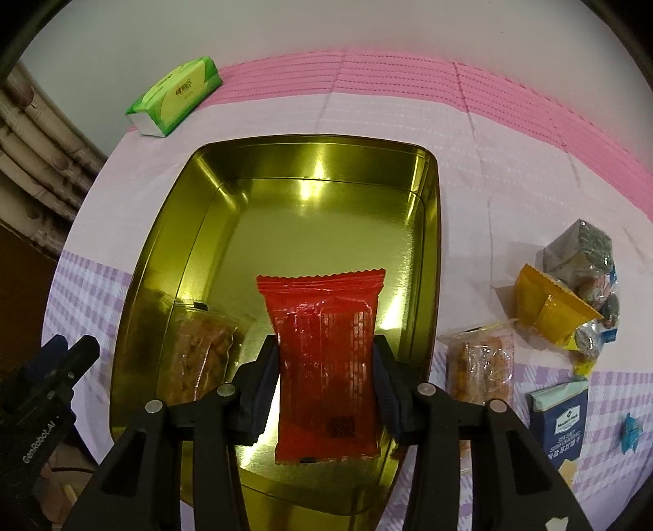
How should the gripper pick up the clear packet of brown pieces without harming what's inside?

Close the jaws gently on it and lift slowly, so the pieces aren't crushed and the wrapper doesn't tear.

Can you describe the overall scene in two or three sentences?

A shiny gold-coloured tray sits on a table covered with a pink, white and purple checked cloth. Inside it are a red packet and a clear packet of brown pieces, and more small packages lie around it. Black gripper jaws reach in from the bottom of the view.

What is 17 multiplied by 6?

17 multiplied by 6 is 102.

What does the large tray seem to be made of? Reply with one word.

Metal

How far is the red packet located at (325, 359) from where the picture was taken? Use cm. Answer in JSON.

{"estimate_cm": 11}

